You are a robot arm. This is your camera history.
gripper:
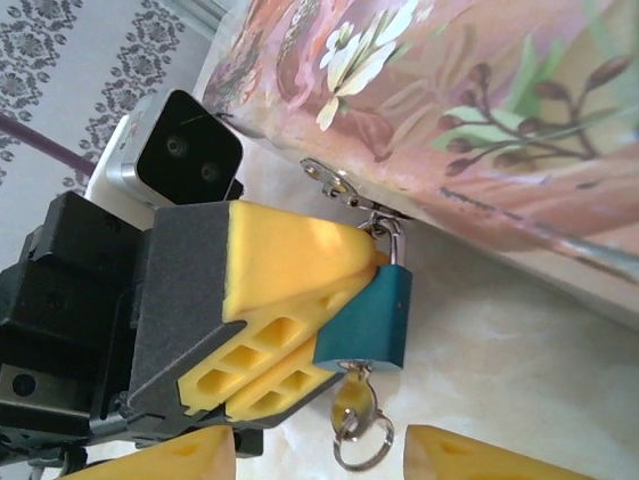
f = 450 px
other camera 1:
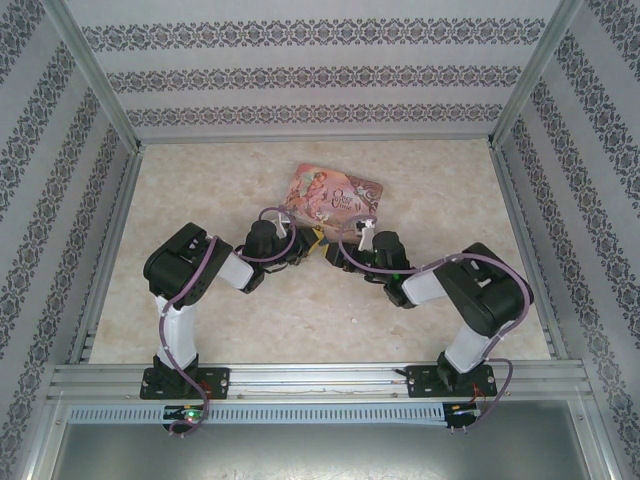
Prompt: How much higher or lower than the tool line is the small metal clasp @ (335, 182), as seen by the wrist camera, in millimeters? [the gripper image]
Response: up by 48

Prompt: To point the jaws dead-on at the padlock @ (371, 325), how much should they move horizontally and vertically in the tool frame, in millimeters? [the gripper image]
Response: right by 12; up by 17

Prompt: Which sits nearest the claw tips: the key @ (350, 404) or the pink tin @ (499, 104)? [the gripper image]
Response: key

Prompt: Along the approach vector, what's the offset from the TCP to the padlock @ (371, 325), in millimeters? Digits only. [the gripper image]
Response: 20

